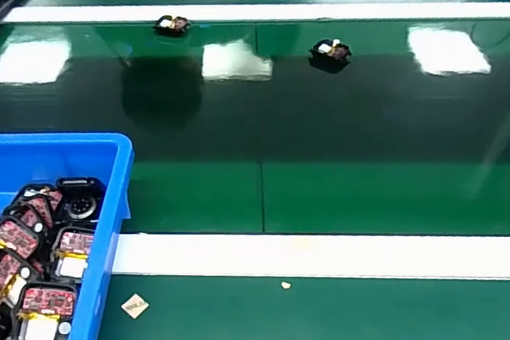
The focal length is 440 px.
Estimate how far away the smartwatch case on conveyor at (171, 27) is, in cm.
63.6
